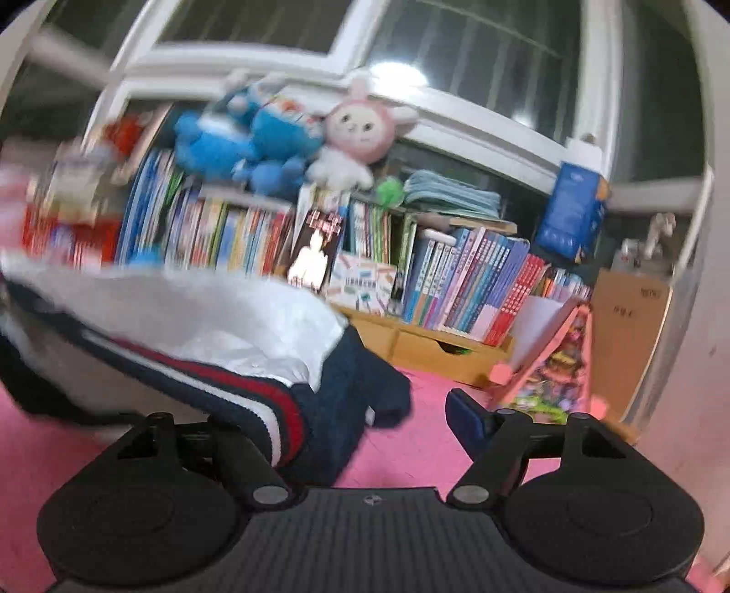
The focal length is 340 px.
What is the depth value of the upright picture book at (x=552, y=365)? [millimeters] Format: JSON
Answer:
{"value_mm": 483}
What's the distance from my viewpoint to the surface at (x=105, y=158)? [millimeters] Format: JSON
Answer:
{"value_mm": 479}
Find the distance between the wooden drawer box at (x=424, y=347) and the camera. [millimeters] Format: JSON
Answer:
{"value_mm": 639}
